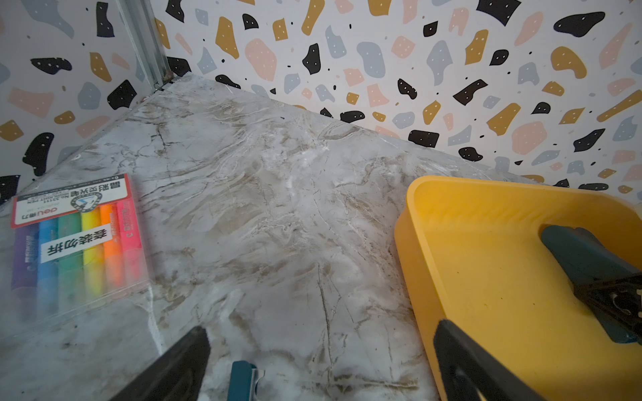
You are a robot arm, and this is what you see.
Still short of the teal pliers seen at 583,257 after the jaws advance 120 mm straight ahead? yes
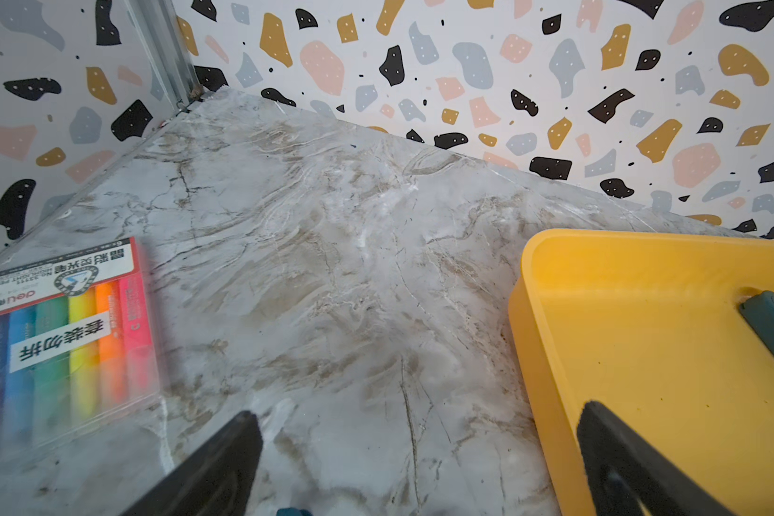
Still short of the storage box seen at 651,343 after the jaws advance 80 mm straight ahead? yes
